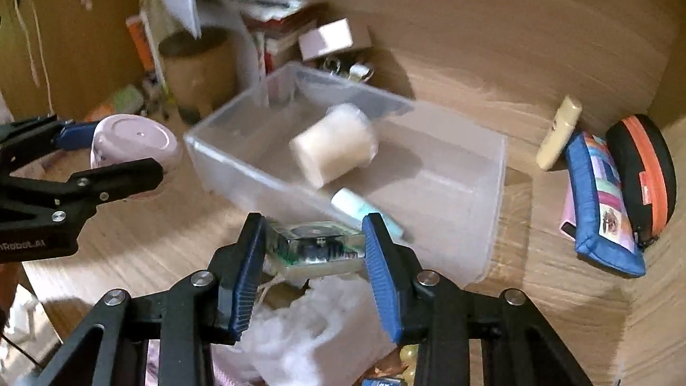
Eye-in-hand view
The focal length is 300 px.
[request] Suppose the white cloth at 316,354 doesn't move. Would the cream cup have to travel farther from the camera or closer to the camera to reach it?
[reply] Closer
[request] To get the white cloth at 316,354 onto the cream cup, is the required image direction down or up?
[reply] Up
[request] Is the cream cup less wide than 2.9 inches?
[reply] Yep
